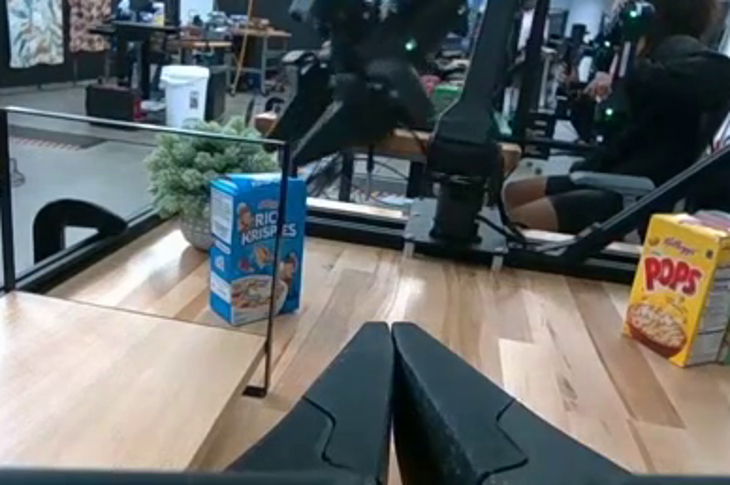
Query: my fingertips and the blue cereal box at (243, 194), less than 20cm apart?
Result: Nope.
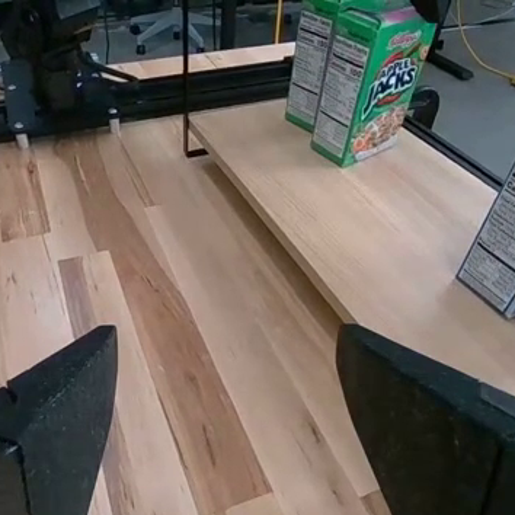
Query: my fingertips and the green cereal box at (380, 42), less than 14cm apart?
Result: Nope.
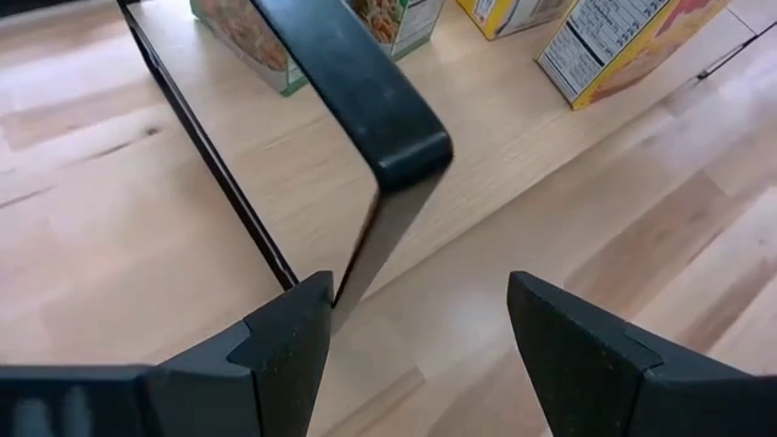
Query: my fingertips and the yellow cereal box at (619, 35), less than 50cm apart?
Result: Yep.
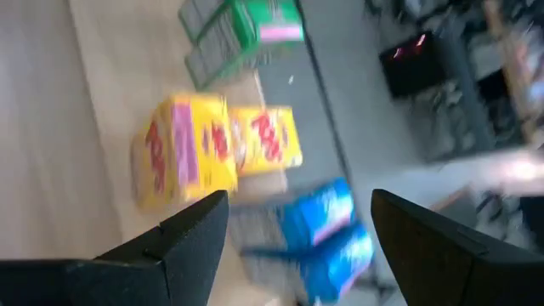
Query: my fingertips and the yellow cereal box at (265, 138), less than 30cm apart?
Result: Yep.
